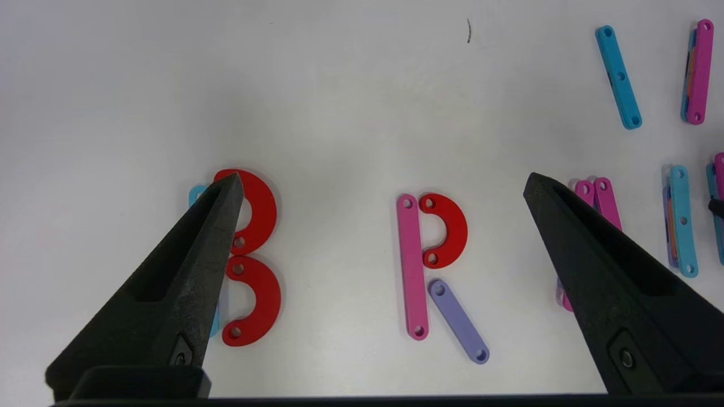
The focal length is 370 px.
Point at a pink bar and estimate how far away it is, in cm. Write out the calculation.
Pixel: (408, 218)
Edges: (406, 194), (418, 340)
Apparent size = √((418 − 406)² + (340 − 194)²) = 146 px
True size ≈ 13.2 cm
Depth = focal length × true size / apparent size = 370 × 13.2 / 146 = 33.5 cm
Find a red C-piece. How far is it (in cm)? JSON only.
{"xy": [438, 205], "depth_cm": 34.2}
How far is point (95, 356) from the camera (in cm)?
6.4
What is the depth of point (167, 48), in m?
0.317
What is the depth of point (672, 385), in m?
0.066
